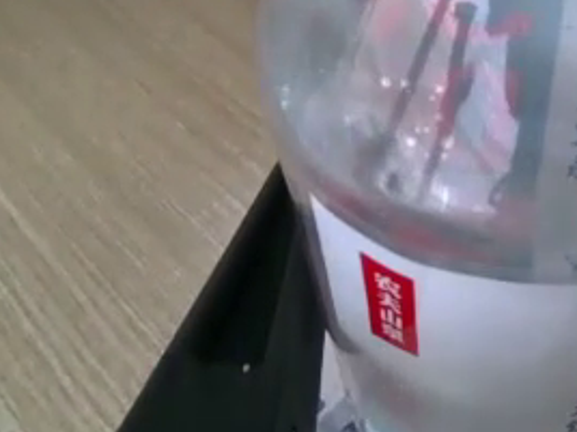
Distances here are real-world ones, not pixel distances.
(1) Can you estimate how far point x=57, y=97 is from point x=24, y=52? Tell me briefly.
Solution: As the crow flies, point x=24, y=52 to point x=57, y=97 is 3.2 cm.
(2) Is point x=24, y=52 at less than 80 cm from the camera? True or false?
Solution: True
(3) Straight-line distance, point x=108, y=211 to point x=5, y=35? Tell me briefly.
Solution: Point x=108, y=211 and point x=5, y=35 sit about 11.0 cm from each other.
(4) Does point x=91, y=188 sit beyond the 20 cm mark from the camera? True or false?
Solution: True
(5) distance camera point x=108, y=211
Answer in a sentence.
Solution: From the viewpoint of this photo, point x=108, y=211 is 29.7 cm away.
(6) Estimate how far point x=179, y=237 lies from point x=91, y=188 in the physical scene. Tell me briefly.
Solution: Going straight from point x=91, y=188 to point x=179, y=237 covers 4.4 cm.
